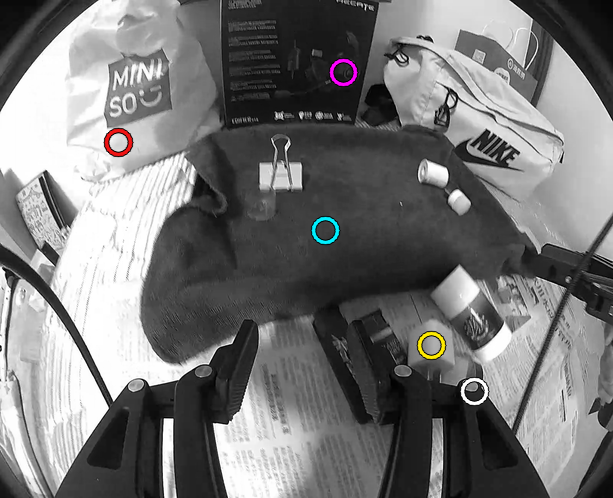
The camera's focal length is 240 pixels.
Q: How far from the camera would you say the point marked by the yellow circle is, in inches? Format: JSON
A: {"answer_in": 4.8}
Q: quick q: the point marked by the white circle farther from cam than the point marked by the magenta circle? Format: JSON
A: {"answer": false}
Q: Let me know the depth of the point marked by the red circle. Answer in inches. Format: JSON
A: {"answer_in": 7.5}
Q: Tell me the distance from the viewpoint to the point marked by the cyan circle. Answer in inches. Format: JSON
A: {"answer_in": 7.8}
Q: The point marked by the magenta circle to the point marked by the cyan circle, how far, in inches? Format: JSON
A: {"answer_in": 10.3}
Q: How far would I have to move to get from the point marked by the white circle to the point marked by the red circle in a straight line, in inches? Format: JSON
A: {"answer_in": 14.6}
